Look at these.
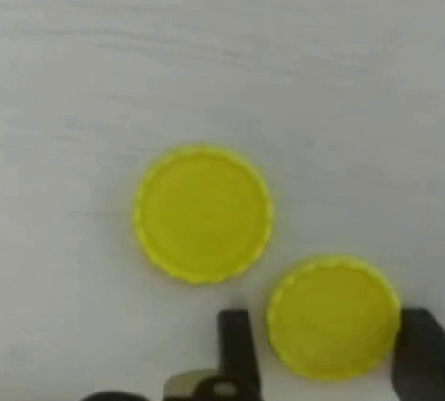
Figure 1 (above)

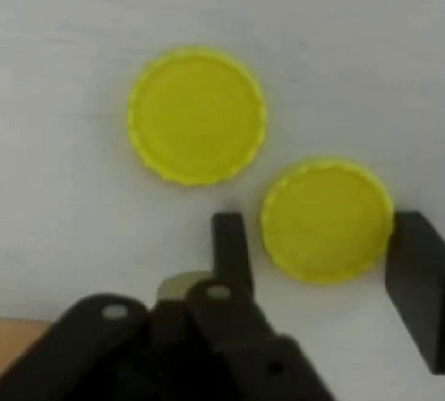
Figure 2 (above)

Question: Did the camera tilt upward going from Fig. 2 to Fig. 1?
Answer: yes

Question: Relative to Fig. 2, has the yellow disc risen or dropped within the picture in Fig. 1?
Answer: dropped

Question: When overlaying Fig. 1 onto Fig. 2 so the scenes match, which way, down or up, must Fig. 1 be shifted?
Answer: up

